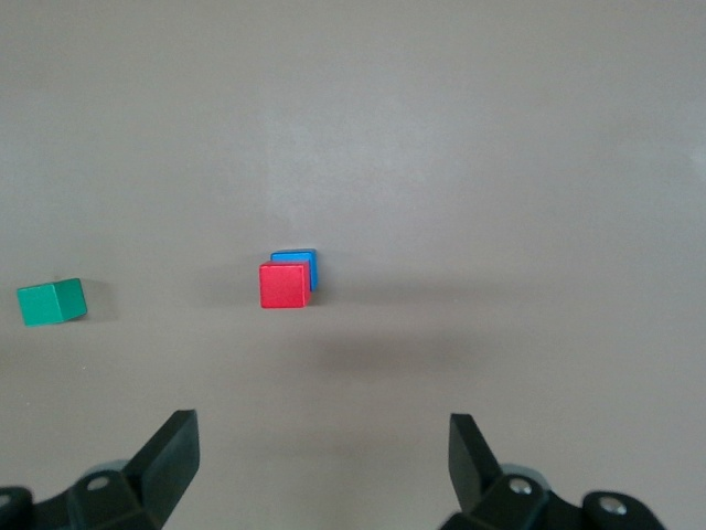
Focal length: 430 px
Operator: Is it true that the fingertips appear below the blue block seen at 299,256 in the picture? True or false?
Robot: true
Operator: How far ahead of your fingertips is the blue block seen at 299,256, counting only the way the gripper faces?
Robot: ~35.9 centimeters
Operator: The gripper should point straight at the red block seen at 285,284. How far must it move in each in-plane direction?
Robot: left 6.3 centimeters and up 0.6 centimeters
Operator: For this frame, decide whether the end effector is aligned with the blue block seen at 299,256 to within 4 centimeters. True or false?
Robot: false
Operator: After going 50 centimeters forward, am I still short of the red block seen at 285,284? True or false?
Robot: false
